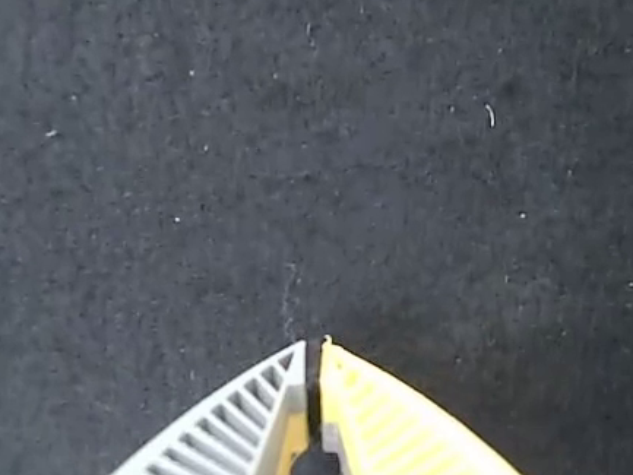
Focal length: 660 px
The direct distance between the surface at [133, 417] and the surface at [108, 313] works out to 0.9 inches.
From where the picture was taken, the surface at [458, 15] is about 5.6 inches away.
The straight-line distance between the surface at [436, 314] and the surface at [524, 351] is 0.8 inches.
